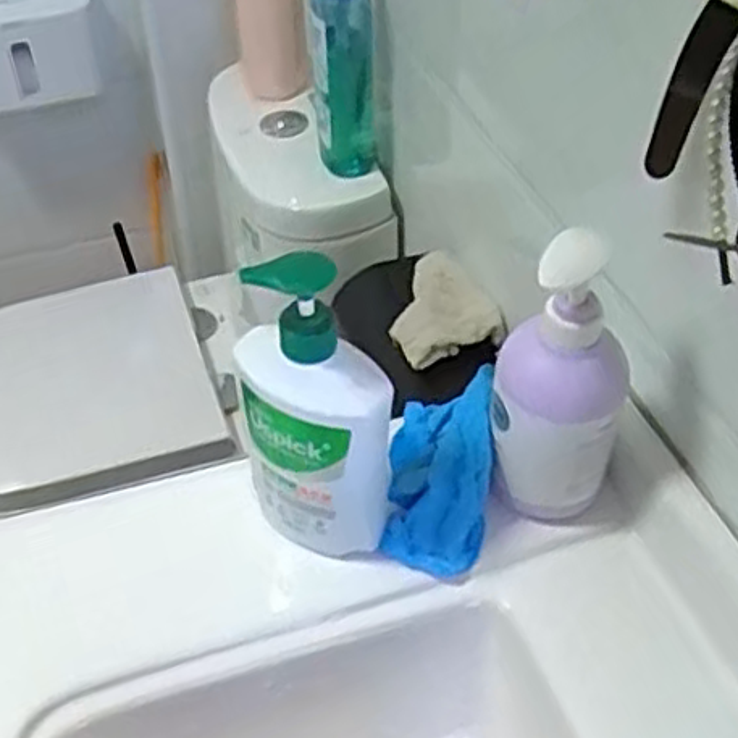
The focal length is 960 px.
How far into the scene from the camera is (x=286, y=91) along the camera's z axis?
115.2cm

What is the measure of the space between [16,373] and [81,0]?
1.771ft

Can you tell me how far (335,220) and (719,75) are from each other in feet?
2.008

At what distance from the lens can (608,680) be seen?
0.604 meters

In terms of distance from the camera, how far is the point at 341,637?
58.2cm

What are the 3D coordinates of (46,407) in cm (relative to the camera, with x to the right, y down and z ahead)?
(-48.2, 5.8, 141.0)

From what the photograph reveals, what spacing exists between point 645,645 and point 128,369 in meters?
1.015

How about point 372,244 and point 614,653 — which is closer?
point 614,653

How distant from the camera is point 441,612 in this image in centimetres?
59.4

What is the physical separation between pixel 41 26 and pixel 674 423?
105.3 centimetres

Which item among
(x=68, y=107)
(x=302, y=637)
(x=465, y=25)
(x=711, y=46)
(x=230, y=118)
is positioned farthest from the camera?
(x=68, y=107)

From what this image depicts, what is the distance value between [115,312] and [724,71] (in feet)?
3.690

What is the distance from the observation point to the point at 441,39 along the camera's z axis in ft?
3.339

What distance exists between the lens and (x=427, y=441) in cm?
62.5

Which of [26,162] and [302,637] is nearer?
[302,637]

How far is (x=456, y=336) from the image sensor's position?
2.702 ft

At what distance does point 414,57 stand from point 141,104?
0.612 meters

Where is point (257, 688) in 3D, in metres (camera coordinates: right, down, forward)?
(-0.066, 0.189, 0.572)

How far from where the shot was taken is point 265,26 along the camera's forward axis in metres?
1.139

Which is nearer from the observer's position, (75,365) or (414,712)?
(414,712)

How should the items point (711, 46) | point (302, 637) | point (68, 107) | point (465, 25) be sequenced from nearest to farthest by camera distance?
point (711, 46) → point (302, 637) → point (465, 25) → point (68, 107)

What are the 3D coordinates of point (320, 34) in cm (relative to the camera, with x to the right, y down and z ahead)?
(-4.7, -32.6, 91.9)

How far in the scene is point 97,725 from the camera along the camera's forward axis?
0.544 metres
